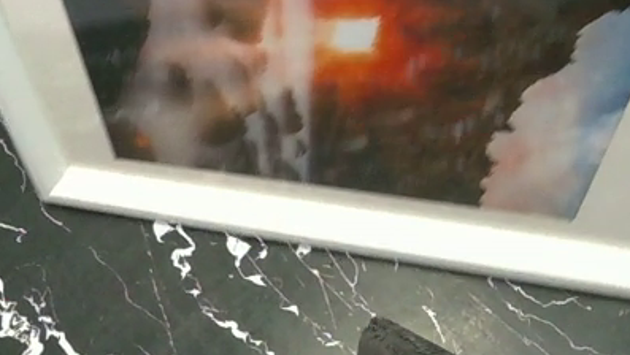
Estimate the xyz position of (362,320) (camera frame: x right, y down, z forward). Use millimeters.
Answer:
(31, 97, 472)

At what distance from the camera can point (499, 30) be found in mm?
365

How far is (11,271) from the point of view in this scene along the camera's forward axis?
50.3 cm

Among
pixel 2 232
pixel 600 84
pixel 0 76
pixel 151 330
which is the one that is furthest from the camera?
pixel 2 232

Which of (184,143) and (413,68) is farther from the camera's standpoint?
(184,143)

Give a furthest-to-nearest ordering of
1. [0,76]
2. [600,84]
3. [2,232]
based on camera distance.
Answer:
[2,232] > [0,76] > [600,84]

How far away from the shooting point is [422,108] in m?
0.410

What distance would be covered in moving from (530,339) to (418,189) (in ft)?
0.389

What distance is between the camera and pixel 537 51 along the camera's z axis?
0.371 m

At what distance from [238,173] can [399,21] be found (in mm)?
163

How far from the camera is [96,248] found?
0.508 metres

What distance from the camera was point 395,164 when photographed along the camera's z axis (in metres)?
0.448

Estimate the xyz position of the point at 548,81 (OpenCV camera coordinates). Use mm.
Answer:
(113, -47, 382)

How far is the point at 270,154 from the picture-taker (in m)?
0.459

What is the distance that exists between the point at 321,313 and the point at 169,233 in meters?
0.129

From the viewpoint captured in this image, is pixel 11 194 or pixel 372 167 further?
pixel 11 194

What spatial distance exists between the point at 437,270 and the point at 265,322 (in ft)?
0.395

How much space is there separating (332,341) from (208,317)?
0.087 meters

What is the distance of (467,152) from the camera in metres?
0.430

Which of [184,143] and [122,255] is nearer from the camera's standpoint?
[184,143]

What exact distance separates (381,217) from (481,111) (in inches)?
4.21

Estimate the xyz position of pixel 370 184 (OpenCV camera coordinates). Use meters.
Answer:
(0.034, 0.006, 0.464)

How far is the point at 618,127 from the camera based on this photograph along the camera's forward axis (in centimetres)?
39.6
